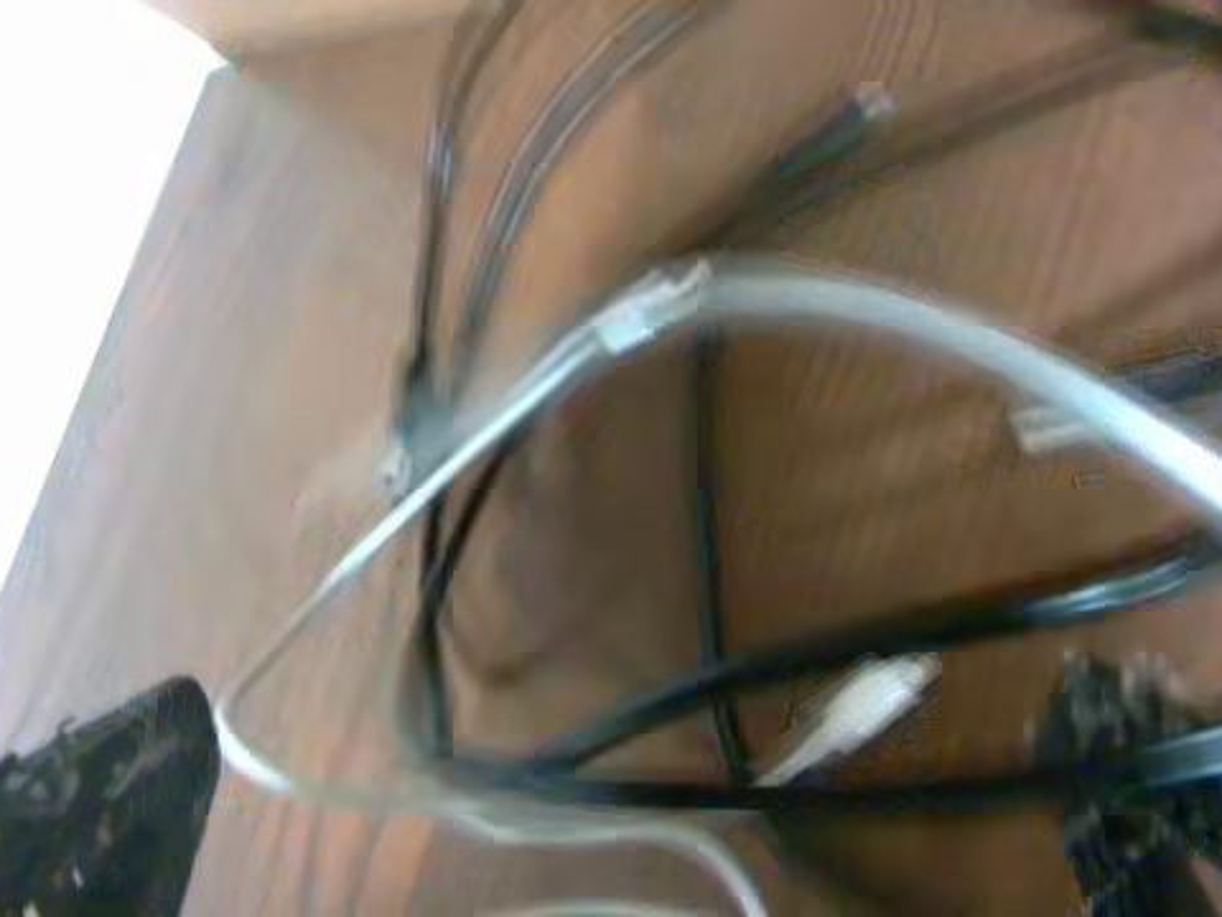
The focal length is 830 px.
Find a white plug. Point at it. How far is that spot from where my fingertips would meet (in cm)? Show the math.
Where the fingertips would meet: at (606, 758), depth ≈ 9.5 cm
White plug: at (846, 714), depth ≈ 15.8 cm
Forward = object depth − fingertip depth = 15.8 − 9.5 = 6.3 cm
Right of the fingertips ≈ 4.6 cm
Down from the fingertips ≈ 1.5 cm
Distance = √(forward² + right² + down²) = √(6.3² + 4.6² + 1.5²) = 7.9 cm
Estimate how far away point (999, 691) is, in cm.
14.4
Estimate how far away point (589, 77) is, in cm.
26.4
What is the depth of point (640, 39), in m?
0.254
